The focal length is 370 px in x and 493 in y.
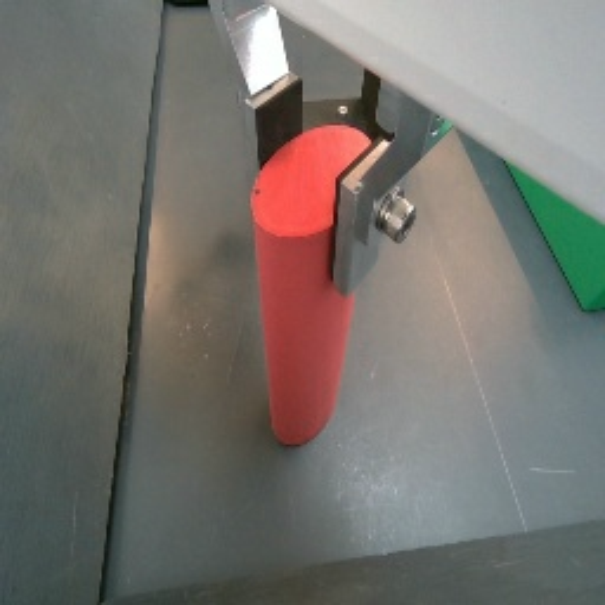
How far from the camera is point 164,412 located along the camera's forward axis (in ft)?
0.818

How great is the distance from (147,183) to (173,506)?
0.717 ft

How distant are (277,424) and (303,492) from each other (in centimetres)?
3.6

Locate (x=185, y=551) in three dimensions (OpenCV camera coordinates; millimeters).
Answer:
(-65, 110, 215)

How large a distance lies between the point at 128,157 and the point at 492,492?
34.3 cm

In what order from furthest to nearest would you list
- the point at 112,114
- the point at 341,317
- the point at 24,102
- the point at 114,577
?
the point at 112,114, the point at 24,102, the point at 114,577, the point at 341,317

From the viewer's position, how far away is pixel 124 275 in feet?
0.904

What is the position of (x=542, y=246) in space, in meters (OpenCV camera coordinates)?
(0.218, -0.037, 0.323)

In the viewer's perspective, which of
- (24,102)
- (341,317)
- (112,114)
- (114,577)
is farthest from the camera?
(112,114)

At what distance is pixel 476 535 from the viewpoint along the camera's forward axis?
0.734 feet

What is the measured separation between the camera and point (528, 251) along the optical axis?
1.052 ft

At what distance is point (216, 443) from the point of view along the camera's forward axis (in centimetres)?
24.2

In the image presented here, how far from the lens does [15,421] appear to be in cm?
19.3

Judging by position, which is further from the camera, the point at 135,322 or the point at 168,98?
the point at 168,98

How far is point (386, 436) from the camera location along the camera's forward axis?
0.248 metres

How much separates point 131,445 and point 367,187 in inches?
8.00

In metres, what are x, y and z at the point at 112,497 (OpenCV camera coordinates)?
(-0.113, 0.090, 0.226)

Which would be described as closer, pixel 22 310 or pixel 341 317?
pixel 341 317

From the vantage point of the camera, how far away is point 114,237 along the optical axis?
281mm

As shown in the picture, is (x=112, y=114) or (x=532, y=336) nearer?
(x=532, y=336)

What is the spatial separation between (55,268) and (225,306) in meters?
0.114

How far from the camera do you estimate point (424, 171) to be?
0.359 meters
